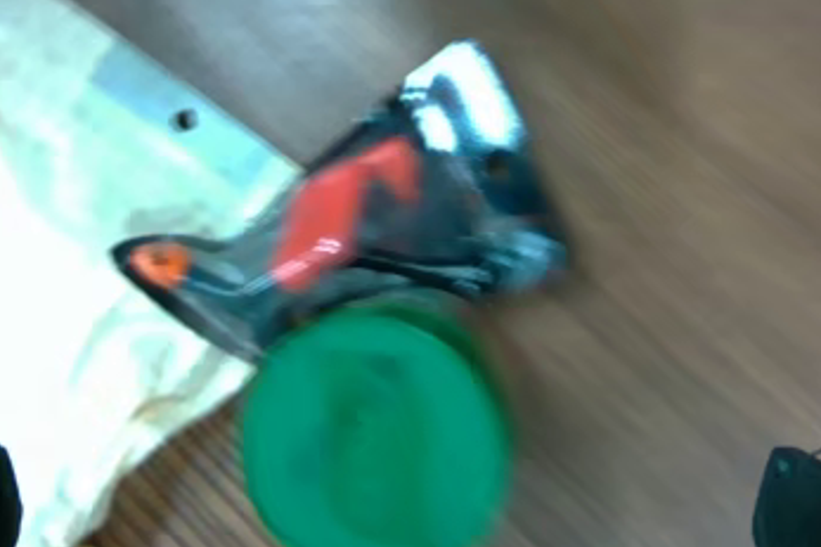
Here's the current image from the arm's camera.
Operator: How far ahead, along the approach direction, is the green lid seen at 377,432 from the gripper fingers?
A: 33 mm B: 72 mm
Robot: B
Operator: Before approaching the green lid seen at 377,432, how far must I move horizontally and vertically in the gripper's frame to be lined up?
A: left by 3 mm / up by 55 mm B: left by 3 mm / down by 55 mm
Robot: B
